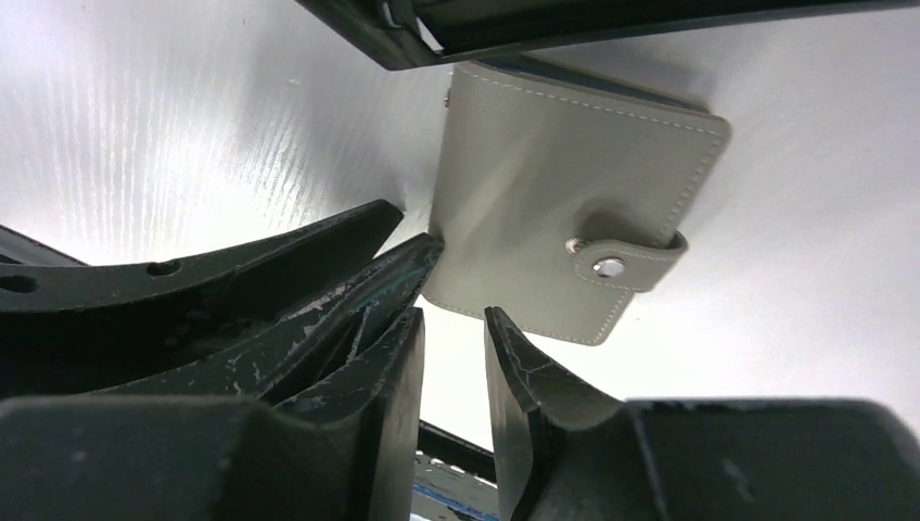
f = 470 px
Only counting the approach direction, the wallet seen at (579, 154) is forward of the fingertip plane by 1.1 inches.
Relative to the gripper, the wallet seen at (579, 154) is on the right.
